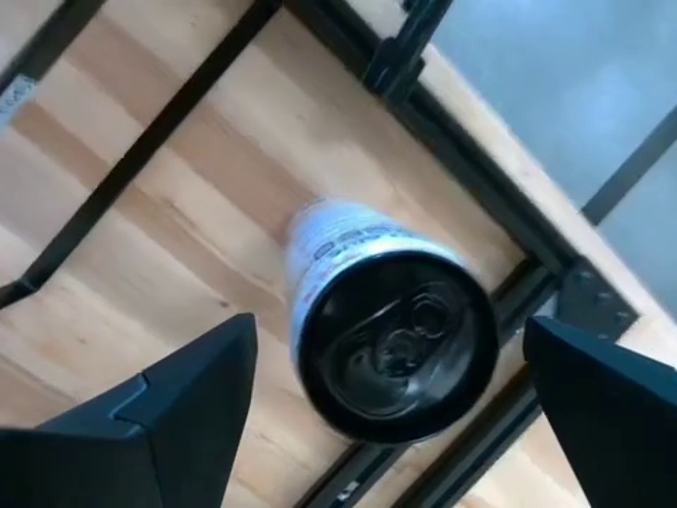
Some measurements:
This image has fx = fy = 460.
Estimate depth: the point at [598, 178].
1175 millimeters

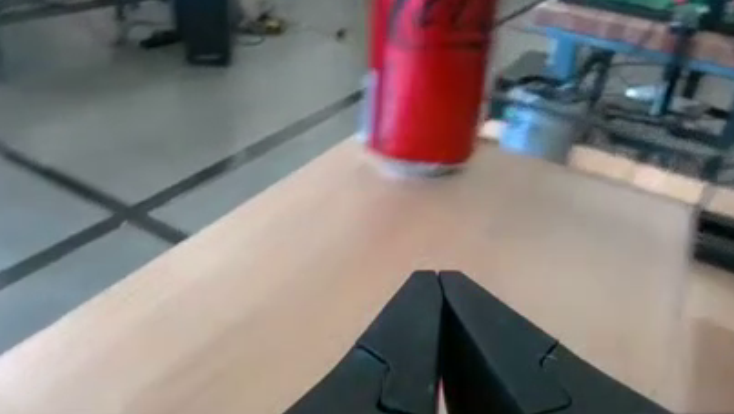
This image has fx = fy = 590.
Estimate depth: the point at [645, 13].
1505 millimeters

